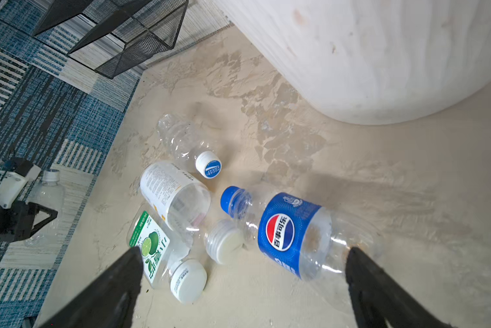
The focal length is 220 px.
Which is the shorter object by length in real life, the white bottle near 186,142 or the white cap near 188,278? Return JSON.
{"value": "white cap"}
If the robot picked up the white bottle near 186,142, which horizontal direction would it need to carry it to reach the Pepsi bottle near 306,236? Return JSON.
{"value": "right"}
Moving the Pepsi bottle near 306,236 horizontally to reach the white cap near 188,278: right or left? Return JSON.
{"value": "left"}
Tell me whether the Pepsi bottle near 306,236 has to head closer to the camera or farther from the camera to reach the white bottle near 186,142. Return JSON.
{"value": "farther"}
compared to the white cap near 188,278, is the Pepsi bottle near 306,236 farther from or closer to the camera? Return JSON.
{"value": "closer"}
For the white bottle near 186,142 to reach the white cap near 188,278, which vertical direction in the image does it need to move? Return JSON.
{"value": "down"}
